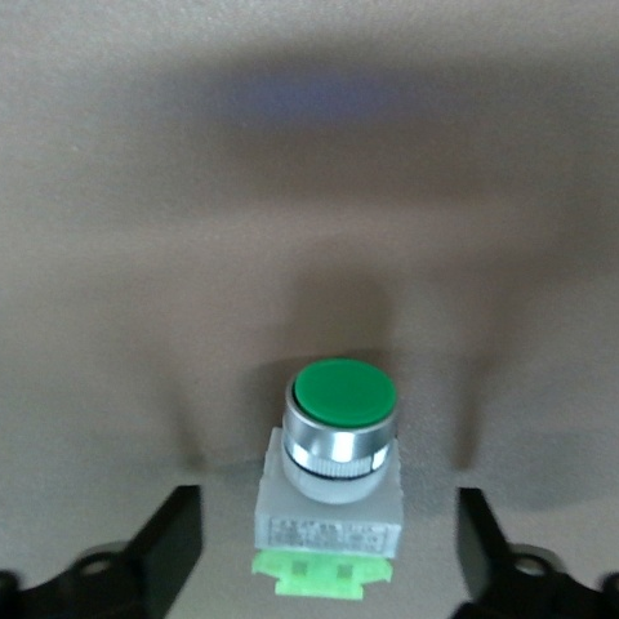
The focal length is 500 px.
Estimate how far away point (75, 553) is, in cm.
17.4
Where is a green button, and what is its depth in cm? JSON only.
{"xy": [341, 392], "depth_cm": 12.0}
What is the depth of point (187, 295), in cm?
12.3
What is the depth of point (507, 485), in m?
0.158
